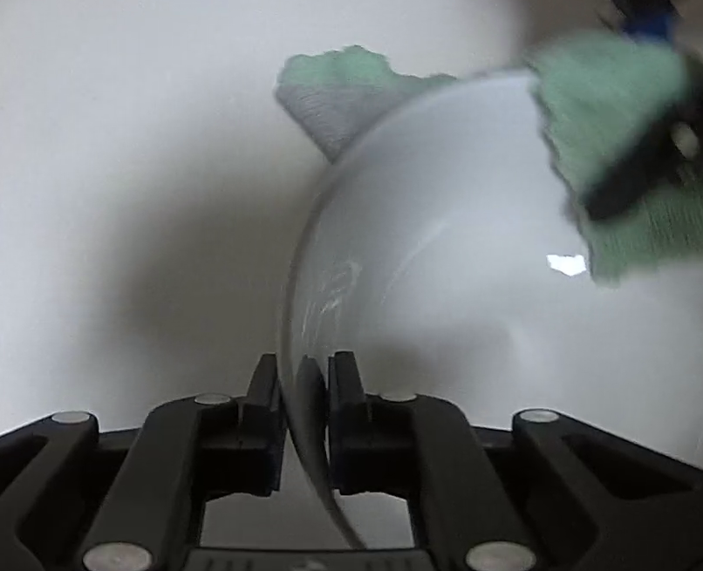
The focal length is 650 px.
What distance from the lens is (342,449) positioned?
106mm

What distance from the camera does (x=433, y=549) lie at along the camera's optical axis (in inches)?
2.63

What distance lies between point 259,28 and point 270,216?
0.321 feet

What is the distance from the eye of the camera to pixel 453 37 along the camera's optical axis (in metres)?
0.280

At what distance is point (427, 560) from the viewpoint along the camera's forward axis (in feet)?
0.212

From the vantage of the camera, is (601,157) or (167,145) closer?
(601,157)

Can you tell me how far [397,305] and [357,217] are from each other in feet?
0.106

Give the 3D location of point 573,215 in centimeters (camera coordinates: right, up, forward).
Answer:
(7.2, 2.2, 20.5)

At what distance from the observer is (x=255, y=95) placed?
0.872 feet

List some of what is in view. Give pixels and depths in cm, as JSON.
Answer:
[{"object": "white countertop", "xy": [7, 136], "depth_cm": 25.6}, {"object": "green cloth", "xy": [617, 119], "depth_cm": 18.2}, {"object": "white bowl", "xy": [531, 329], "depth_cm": 21.4}]

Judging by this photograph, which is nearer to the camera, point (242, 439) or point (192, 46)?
point (242, 439)

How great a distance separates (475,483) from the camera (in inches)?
3.14

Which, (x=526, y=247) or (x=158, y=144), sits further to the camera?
(x=158, y=144)

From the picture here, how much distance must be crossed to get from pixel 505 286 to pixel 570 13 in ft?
0.531

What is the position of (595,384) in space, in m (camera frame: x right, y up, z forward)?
(0.081, -0.034, 0.209)

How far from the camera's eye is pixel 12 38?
27.9cm

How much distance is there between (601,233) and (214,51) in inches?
7.12

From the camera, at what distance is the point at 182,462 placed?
0.084 m
